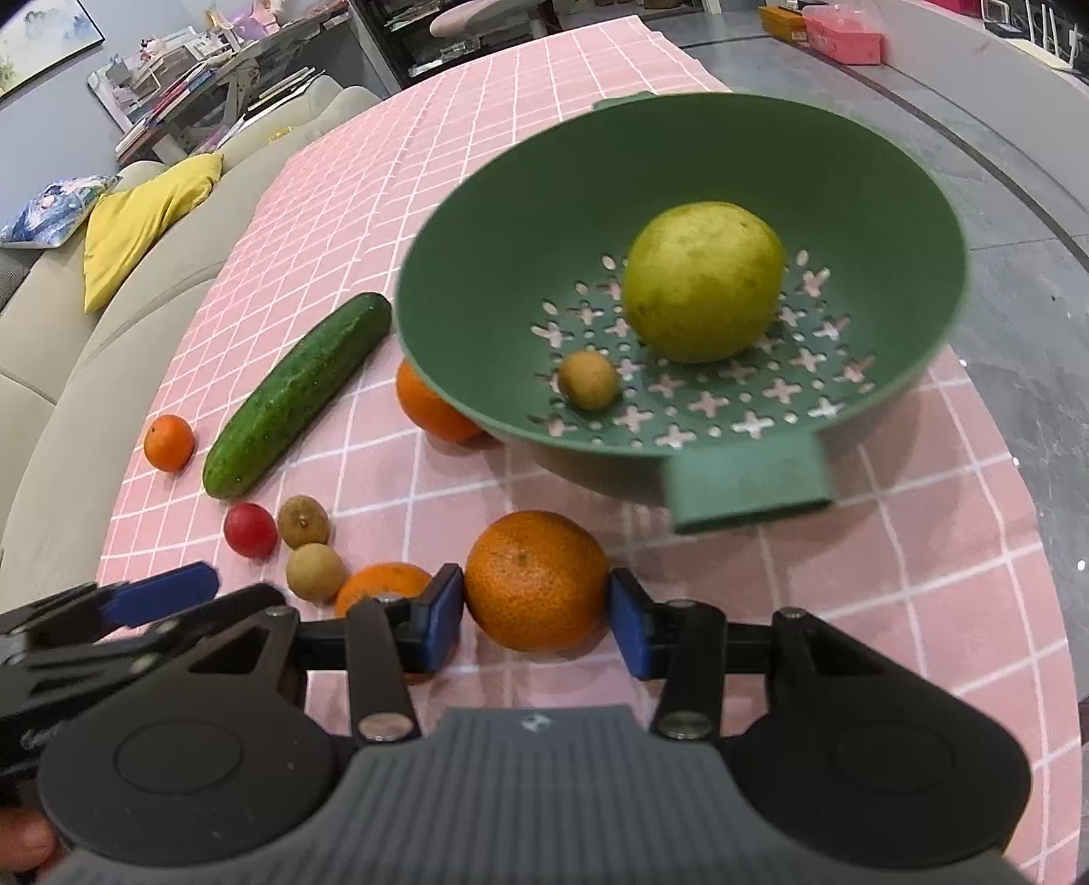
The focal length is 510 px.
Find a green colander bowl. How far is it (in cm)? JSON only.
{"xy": [491, 273], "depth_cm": 21.8}
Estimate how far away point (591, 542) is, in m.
0.142
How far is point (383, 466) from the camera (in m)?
0.246
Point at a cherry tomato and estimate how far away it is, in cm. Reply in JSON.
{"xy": [250, 529], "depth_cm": 23.0}
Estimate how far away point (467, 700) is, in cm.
17.2
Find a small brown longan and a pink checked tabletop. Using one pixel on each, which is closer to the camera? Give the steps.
Small brown longan: at (587, 380), depth ≈ 20.2 cm
Pink checked tabletop: at (885, 545), depth ≈ 14.6 cm
Compare the depths: 14.6 < 20.2
Closer to the camera: pink checked tabletop
